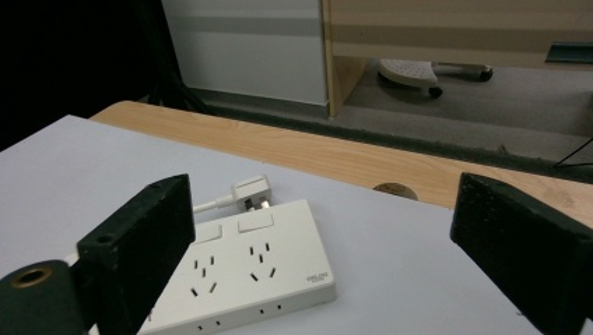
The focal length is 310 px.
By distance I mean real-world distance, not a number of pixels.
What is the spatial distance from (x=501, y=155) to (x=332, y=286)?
1317 mm

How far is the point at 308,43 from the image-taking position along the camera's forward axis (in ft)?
4.509

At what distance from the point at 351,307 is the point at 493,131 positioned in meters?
1.443

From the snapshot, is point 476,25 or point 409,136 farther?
point 409,136

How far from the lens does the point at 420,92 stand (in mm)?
1692

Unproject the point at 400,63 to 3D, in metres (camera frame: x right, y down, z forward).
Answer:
(0.592, -0.587, 1.712)

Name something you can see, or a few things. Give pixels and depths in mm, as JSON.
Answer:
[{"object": "white power strip", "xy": [245, 275], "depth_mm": 222}]

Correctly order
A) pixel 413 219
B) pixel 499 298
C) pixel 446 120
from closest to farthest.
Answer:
pixel 499 298, pixel 413 219, pixel 446 120

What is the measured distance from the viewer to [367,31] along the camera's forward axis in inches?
49.64

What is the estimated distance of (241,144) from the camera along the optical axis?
43.3cm

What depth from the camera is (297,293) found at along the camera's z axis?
0.688 feet

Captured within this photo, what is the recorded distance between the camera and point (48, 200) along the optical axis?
0.357m

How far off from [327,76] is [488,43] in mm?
651

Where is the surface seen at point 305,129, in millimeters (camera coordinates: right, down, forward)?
(49, -193, 1548)

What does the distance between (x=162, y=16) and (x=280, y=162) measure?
1.279m

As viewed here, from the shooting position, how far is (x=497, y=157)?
48.68 inches

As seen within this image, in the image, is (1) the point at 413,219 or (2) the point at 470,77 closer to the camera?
(1) the point at 413,219

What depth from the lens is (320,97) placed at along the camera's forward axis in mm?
1531
